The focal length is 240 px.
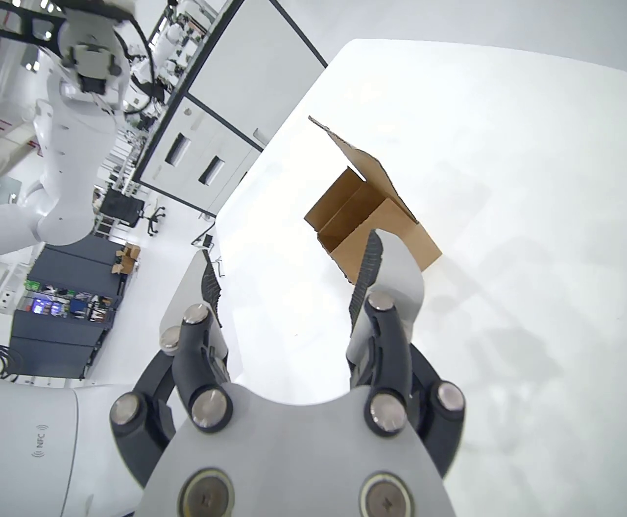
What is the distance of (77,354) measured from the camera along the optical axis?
12.804 feet

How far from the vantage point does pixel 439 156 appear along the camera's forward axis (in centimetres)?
28.4

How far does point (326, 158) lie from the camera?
43.5 cm

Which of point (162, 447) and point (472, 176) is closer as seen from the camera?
point (162, 447)

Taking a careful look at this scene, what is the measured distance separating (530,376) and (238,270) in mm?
478

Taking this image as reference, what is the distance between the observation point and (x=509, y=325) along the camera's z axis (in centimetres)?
18.8

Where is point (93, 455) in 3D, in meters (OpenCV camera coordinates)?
(-0.261, 0.259, 0.269)

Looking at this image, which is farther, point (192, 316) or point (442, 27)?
point (442, 27)

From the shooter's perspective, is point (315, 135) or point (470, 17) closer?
point (315, 135)

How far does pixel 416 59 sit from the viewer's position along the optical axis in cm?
36.0

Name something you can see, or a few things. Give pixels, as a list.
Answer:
- carton (377, 216)

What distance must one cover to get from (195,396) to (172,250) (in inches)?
146.39

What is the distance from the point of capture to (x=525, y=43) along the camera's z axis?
0.854m

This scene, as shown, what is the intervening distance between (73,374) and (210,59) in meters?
5.609

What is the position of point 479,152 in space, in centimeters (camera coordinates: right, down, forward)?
(20.0, -10.9, 25.0)

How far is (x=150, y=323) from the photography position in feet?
9.869

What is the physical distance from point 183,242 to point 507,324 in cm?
337.0

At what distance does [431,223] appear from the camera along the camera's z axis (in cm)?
26.5
